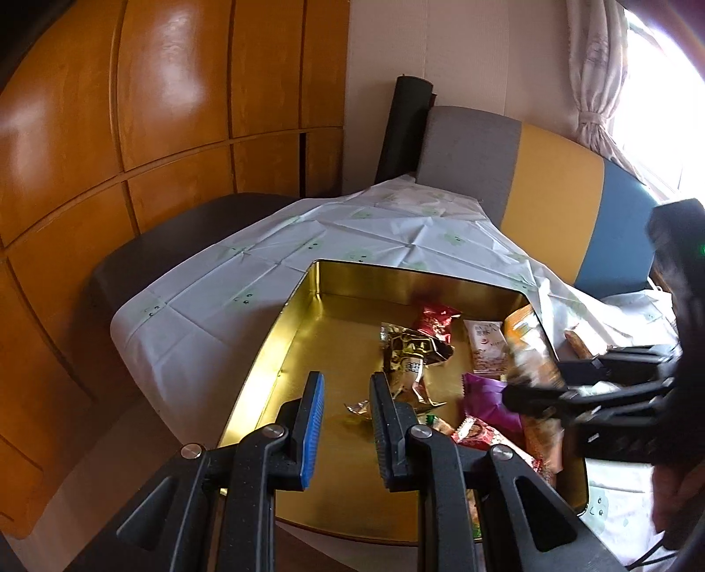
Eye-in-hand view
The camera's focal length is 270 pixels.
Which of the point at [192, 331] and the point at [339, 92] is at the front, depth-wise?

The point at [192, 331]

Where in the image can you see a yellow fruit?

Not visible

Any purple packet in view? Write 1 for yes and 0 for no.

1

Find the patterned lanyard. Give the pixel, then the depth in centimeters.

No patterned lanyard in this image

